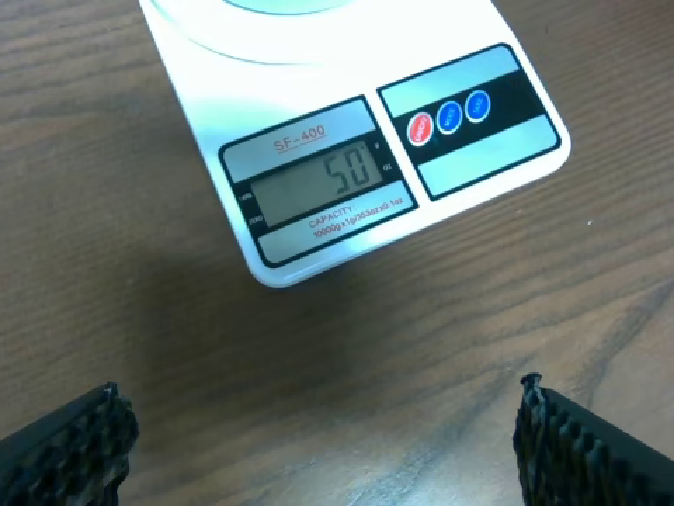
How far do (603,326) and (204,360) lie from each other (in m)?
0.168

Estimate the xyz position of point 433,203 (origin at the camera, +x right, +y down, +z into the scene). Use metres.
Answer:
(0.040, -0.021, 0.192)

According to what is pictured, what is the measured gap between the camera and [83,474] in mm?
80

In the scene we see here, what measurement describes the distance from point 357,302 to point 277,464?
7.0 cm

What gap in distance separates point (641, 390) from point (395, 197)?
0.129 meters

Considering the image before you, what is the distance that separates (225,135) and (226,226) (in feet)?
0.128

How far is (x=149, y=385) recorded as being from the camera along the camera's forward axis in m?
0.177

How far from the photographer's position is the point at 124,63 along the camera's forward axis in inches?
8.72

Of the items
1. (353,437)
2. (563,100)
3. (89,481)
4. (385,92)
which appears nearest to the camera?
(89,481)

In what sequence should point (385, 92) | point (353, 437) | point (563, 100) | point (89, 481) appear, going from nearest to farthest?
point (89, 481) < point (353, 437) < point (385, 92) < point (563, 100)

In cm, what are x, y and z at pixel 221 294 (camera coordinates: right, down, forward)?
(-4.9, 1.7, 19.0)

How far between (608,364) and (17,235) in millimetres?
257

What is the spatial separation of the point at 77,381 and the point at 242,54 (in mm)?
150

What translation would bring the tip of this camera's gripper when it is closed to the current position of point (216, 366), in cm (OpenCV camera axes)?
(-4.5, 1.1, 8.6)

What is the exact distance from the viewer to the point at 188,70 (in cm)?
19.4

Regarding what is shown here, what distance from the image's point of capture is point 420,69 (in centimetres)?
20.4

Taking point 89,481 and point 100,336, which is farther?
point 100,336

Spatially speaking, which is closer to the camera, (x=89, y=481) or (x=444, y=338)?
(x=89, y=481)

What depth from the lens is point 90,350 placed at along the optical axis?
18.0 cm

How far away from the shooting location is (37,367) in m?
0.177

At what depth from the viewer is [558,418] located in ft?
0.270

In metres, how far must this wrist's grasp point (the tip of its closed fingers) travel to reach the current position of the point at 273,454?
0.091

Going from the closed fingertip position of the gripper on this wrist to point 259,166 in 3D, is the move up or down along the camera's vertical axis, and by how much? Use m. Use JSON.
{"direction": "up", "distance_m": 0.069}

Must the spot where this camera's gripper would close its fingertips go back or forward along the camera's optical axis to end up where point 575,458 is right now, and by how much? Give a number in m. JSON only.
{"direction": "back", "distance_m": 0.018}

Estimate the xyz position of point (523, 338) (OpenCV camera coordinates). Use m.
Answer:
(0.078, 0.036, 0.192)

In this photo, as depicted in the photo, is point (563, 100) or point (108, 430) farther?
point (563, 100)

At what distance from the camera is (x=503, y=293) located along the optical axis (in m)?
0.197
